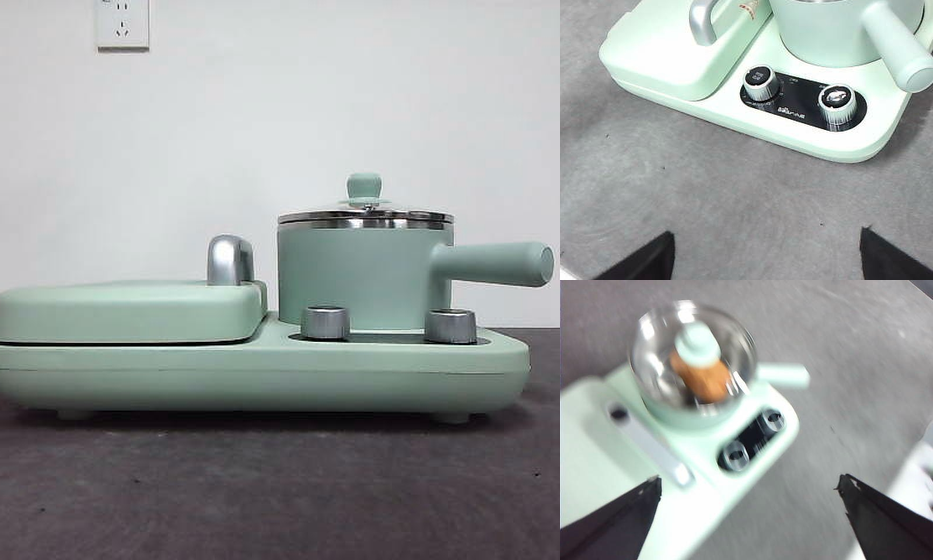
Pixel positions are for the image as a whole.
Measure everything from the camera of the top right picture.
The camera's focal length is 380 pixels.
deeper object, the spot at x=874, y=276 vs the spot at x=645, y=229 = the spot at x=645, y=229
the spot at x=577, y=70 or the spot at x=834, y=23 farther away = the spot at x=577, y=70
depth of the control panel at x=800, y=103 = 36.5 cm
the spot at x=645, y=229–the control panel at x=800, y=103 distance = 21.1 cm
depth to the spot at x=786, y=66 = 39.8 cm
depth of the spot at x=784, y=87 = 38.2 cm
